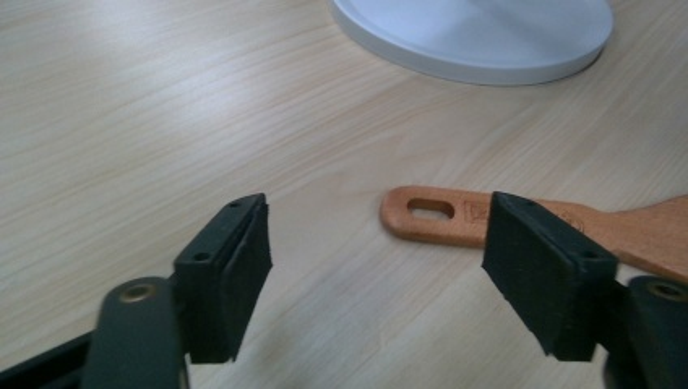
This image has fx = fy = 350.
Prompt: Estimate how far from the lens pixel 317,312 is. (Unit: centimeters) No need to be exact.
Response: It's 13 centimeters away.

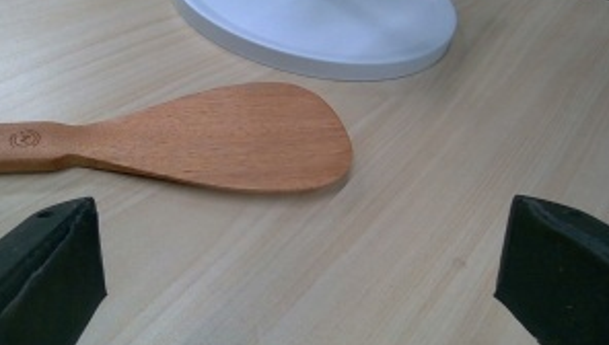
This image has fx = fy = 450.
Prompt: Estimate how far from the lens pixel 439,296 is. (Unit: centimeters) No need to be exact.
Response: It's 18 centimeters away.

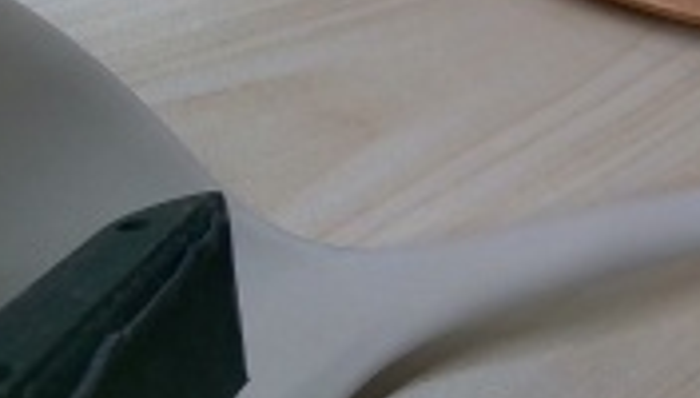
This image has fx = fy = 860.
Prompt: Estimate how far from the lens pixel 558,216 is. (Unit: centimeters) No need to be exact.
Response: It's 16 centimeters away.

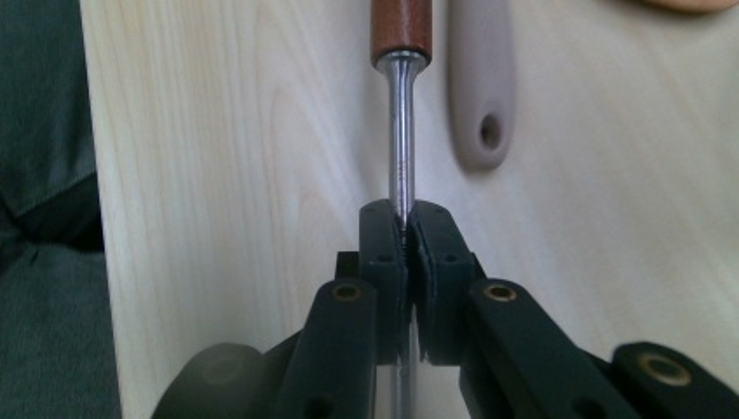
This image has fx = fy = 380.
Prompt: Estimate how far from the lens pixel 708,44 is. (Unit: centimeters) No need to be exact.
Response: It's 16 centimeters away.

